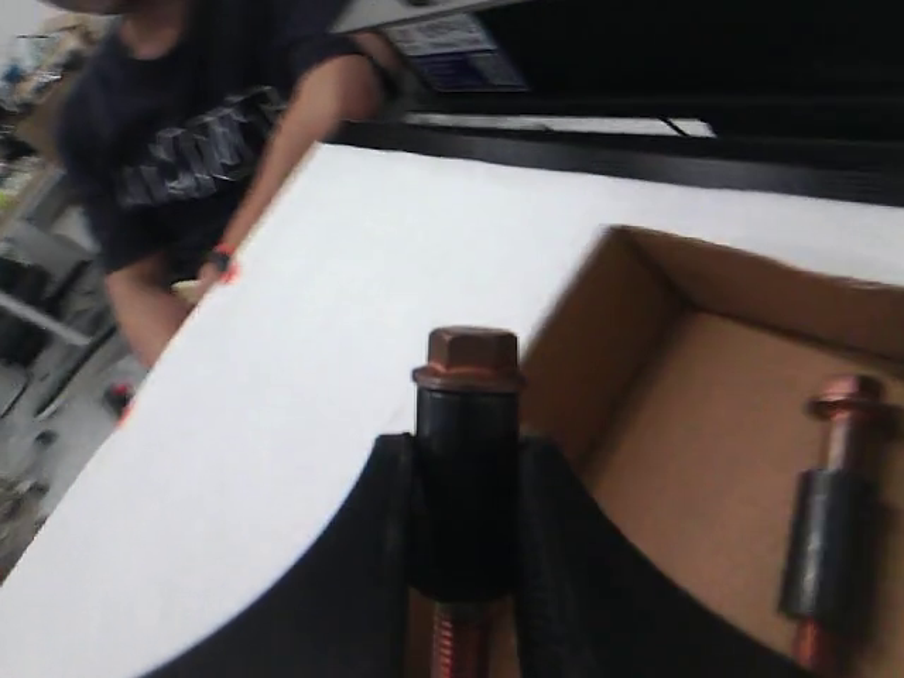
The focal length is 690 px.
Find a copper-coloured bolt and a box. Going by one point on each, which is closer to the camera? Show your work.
Copper-coloured bolt: at (469, 359), depth ≈ 10.8 cm
Box: at (675, 366), depth ≈ 25.9 cm
Depths: 10.8 < 25.9
Closer: copper-coloured bolt
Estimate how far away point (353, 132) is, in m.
0.665
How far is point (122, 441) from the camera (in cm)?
61.5
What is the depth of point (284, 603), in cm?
7.0
